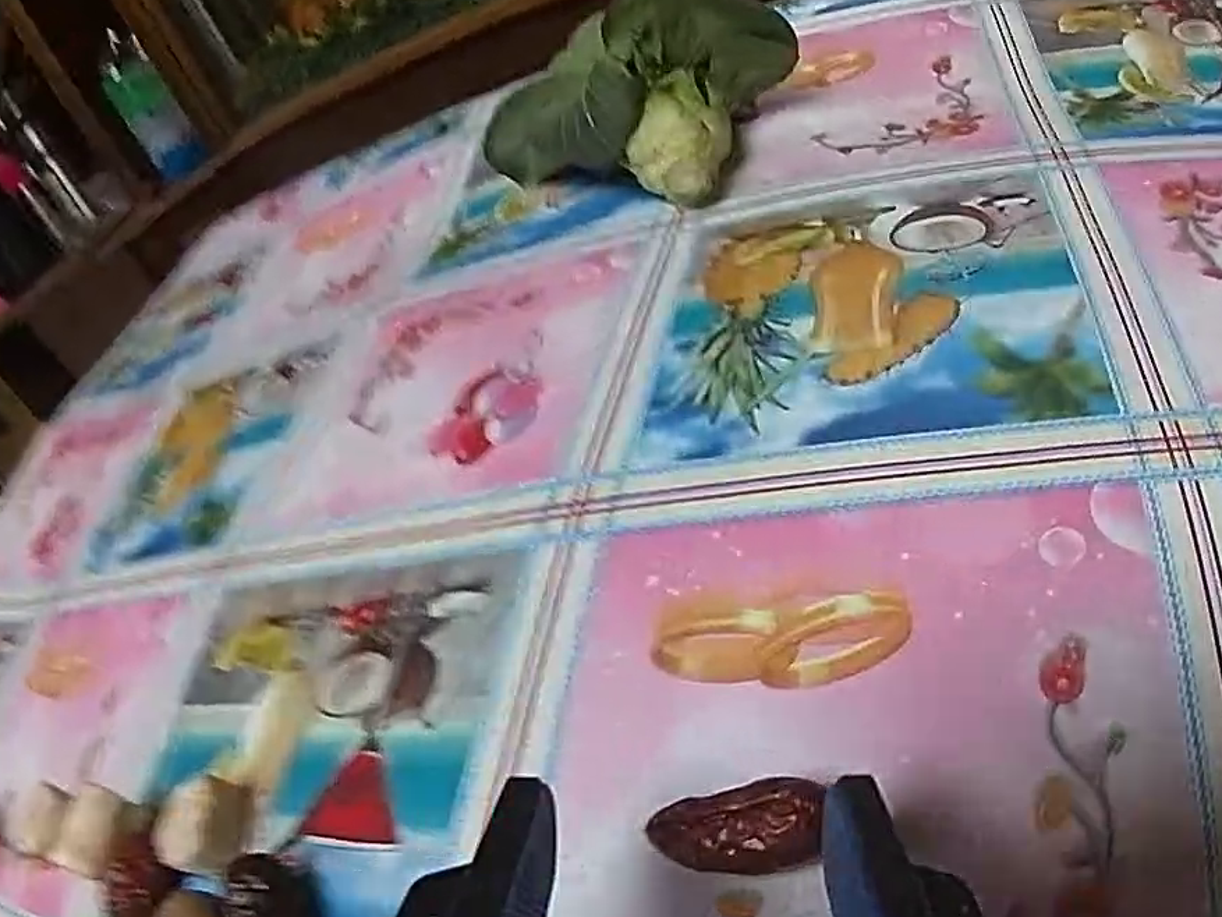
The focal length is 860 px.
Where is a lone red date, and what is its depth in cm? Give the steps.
Location: (736, 828)
Edges: (730, 788), (749, 877)
Apparent size = √((749 - 730)² + (877 - 788)²) = 91 px
Real size ≈ 1.5 cm
Distance from the camera = focal length × real size / apparent size = 860 × 1.5 / 91 = 14.2 cm
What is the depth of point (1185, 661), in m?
0.137
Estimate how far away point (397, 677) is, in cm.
20.2
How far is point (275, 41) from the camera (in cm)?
108.1
